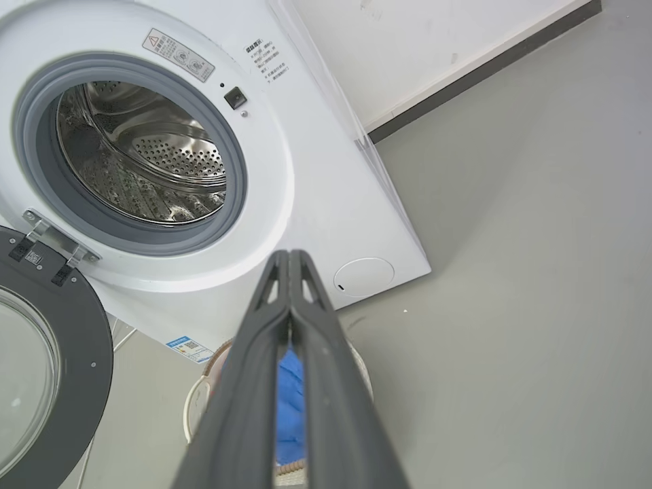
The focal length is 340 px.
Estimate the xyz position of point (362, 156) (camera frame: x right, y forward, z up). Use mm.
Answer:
(49, 476, 123)

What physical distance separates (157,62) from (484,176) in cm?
69.9

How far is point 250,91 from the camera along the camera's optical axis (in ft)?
1.369

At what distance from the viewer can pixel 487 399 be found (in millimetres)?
518

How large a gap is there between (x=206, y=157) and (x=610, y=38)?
1.050 m

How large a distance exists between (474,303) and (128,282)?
0.649 m

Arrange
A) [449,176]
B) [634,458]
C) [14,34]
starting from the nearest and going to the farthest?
[14,34] < [634,458] < [449,176]

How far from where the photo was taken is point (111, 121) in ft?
2.418

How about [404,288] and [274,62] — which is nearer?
[274,62]

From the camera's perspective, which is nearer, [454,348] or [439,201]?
[454,348]

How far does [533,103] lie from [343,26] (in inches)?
20.29

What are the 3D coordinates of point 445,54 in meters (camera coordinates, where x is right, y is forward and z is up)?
(0.328, 0.961, 0.528)

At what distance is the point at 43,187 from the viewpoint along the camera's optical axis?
1.575 ft

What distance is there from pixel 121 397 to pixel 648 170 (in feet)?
4.553

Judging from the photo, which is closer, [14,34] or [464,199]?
[14,34]

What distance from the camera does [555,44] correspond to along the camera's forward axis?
956 millimetres

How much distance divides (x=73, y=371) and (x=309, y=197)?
1.605ft

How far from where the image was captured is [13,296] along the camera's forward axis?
0.454m

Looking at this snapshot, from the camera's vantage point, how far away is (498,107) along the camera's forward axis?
920 millimetres

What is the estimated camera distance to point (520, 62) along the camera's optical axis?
3.232ft

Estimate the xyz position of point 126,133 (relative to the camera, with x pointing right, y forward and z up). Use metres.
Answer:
(-0.497, 0.774, 0.278)

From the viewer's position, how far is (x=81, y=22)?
341mm

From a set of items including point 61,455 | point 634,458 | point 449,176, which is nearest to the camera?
point 634,458
